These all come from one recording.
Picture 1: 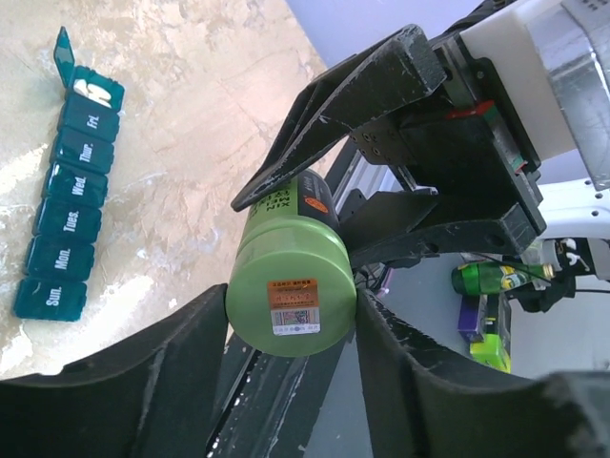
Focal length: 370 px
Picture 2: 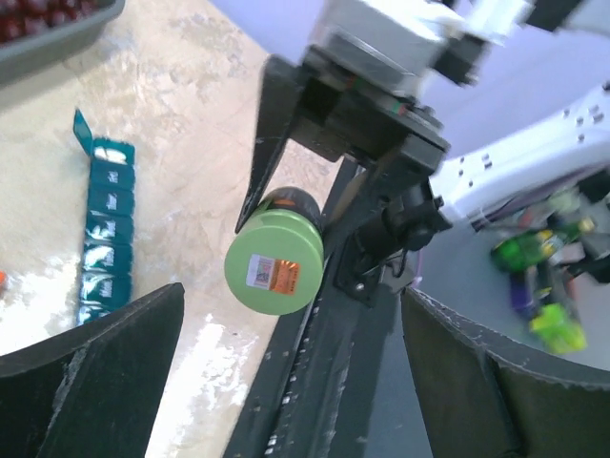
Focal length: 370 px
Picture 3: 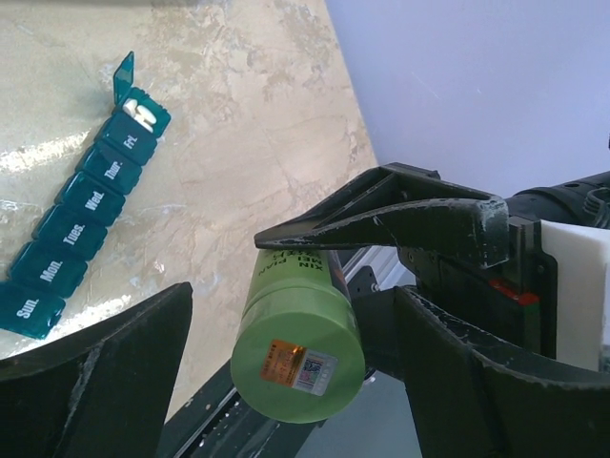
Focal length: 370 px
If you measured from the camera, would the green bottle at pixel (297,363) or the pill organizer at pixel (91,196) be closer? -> green bottle
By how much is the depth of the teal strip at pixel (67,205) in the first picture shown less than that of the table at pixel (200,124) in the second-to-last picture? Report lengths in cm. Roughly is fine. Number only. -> 22
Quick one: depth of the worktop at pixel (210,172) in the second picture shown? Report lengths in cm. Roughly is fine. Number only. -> 46
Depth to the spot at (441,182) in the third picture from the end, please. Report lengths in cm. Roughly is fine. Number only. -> 18
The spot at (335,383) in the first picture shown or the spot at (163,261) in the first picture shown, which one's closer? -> spot at (163,261) in the first picture shown
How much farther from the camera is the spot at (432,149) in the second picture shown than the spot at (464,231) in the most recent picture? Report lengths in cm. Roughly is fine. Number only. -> 6
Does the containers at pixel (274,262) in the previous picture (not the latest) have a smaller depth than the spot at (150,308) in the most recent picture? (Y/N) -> N.
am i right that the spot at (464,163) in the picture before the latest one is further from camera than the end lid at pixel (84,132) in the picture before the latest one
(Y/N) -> Y.
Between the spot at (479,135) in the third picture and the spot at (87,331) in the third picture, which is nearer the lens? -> spot at (87,331) in the third picture
